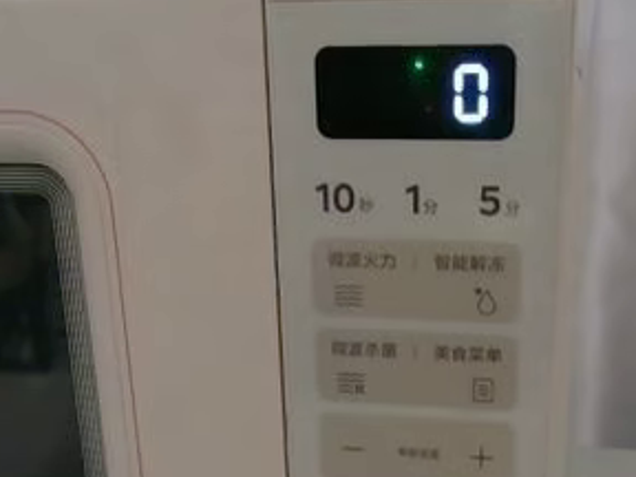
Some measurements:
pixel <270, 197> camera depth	24.8 cm
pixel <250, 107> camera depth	24.4 cm
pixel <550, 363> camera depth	23.8 cm
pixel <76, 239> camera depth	27.0 cm
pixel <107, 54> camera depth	25.2 cm
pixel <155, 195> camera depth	25.8 cm
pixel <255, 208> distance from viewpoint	25.0 cm
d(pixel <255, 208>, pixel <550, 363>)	9.4 cm
